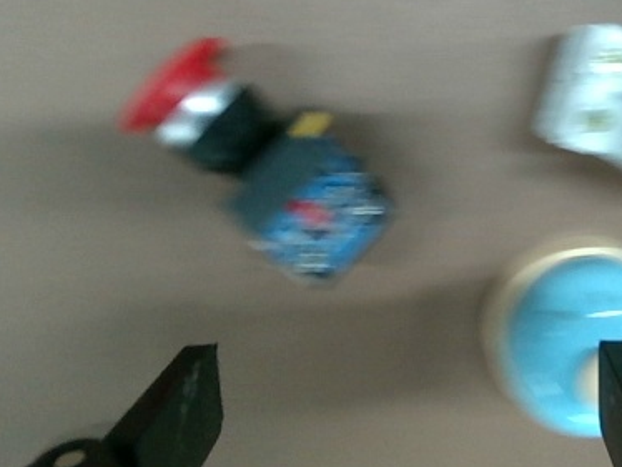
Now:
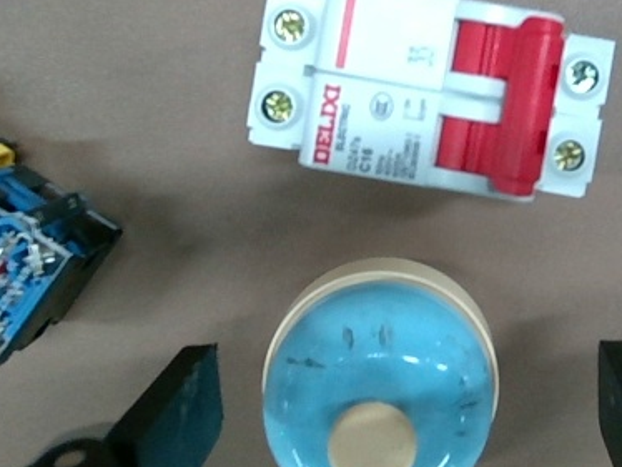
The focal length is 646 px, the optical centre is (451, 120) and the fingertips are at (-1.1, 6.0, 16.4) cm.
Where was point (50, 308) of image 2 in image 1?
[363, 250]
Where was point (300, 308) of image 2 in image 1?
[535, 269]
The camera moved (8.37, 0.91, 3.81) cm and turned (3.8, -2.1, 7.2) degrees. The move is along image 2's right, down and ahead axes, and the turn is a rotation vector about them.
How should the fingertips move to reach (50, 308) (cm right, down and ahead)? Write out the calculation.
In image 1: (363, 250)
Lens distortion: small
With the camera's turn undone = (363, 250) rotated by (-3.8, 2.1, -7.2) degrees = (406, 303)
Disparity in x = 406 - 50 = 356 px
Pixels from centre = 406 - 451 = -45 px
Depth = (focal length * move right - pixels from centre * move ahead) / disparity = (646 * 8.37 - (-45) * 3.81) / 356 = (5407.02 - (-171.45)) / 356 = 5578.47 / 356 = 15.7 cm
Right of the camera: about -9.9 cm
Down from the camera: about 4.6 cm
From the fingertips = (right, down, depth) - fingertips = (-9.9, 4.6, 15.7) - (-1.1, 6.0, 16.4) = (-8.8, -1.4, -0.7) cm
Between the fingers? no
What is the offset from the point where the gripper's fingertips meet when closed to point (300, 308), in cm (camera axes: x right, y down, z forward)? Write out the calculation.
In image 1: (535, 269)
Lens distortion: small
With the camera's turn undone = (535, 269) rotated by (-3.8, 2.1, -7.2) degrees = (582, 302)
Disparity in x = 582 - 300 = 282 px
Pixels from centre = 582 - 451 = 131 px
Depth = (focal length * move right - pixels from centre * move ahead) / disparity = (646 * 8.37 - 131 * 3.81) / 282 = (5407.02 - 499.11) / 282 = 4907.91 / 282 = 17.4 cm
Right of the camera = (x - centre x) * depth / focal length = (300 - 451) * 17.4 / 646 = -4.1 cm
Down from the camera = (y - centre y) * depth / focal length = (308 - 120) * 17.4 / 646 = 5.1 cm
From the fingertips = (right, down, depth) - fingertips = (-4.1, 5.1, 17.4) - (-1.1, 6.0, 16.4) = (-3.0, -0.9, 1.0) cm
Between the fingers? maybe
